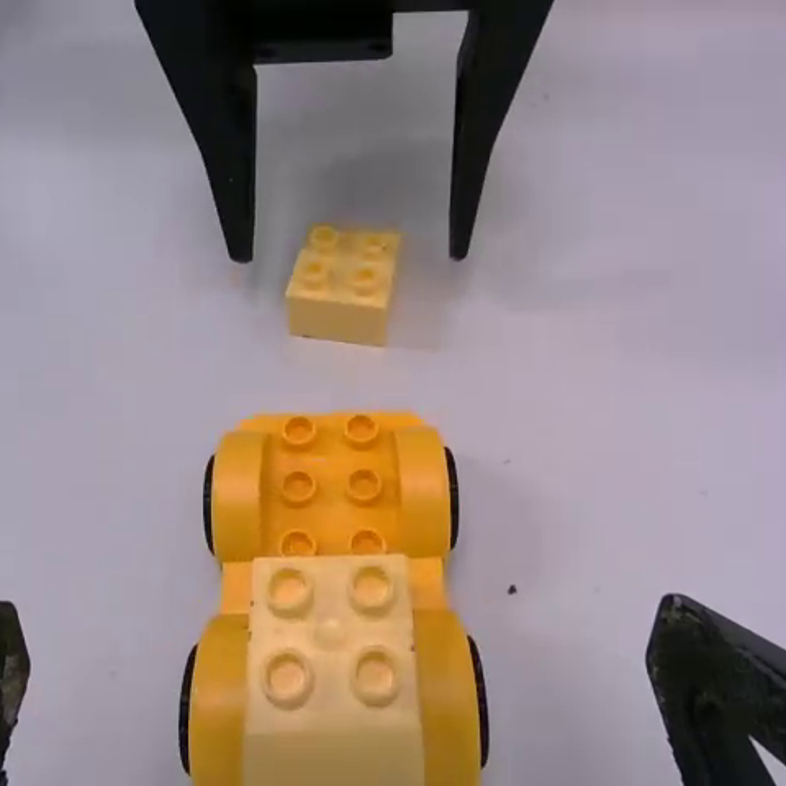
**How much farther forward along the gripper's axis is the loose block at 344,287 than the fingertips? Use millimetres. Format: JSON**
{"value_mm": 123}

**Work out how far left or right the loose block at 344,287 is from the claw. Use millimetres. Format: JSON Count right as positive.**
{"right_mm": 2}

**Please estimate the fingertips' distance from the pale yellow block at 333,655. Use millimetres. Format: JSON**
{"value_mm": 26}

